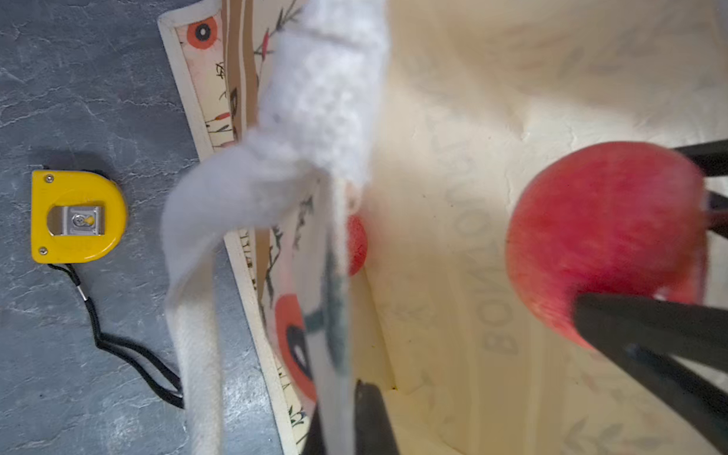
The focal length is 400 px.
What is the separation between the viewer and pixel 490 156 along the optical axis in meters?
0.260

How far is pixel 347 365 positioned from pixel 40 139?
29.8 cm

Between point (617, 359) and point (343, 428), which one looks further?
point (617, 359)

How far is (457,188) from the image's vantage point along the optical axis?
280 mm

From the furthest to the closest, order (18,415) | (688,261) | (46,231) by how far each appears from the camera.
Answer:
(18,415) → (46,231) → (688,261)

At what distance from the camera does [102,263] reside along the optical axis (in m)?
0.279

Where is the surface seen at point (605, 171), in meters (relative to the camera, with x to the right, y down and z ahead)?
(0.068, -0.016, 0.117)

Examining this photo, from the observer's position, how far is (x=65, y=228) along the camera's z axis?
0.248 metres

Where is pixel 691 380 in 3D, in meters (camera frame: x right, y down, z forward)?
(0.080, 0.034, 0.107)

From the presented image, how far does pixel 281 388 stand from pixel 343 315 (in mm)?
292

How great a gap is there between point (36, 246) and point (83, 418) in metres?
0.121

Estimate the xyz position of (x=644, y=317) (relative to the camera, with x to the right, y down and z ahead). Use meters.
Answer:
(0.068, 0.020, 0.103)

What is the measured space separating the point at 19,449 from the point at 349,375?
325 millimetres

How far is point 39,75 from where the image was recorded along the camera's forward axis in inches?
9.96

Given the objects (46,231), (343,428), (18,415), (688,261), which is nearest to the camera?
(343,428)

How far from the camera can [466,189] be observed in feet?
0.907

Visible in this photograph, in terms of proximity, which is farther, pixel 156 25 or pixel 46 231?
pixel 156 25

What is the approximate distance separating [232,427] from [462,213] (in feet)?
0.782

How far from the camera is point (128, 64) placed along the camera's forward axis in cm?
27.3

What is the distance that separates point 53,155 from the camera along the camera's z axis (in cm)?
26.1

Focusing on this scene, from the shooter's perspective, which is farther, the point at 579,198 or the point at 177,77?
the point at 177,77

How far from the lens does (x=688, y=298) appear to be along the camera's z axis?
0.110 meters

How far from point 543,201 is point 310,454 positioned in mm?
96
